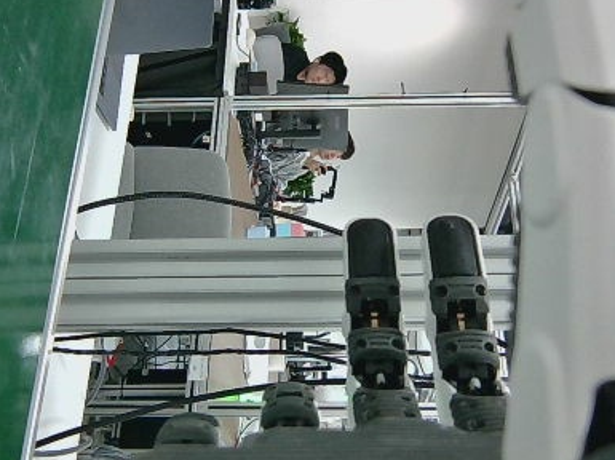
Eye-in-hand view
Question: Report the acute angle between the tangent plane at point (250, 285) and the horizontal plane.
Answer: 88°.

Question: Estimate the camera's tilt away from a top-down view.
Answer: 89°.

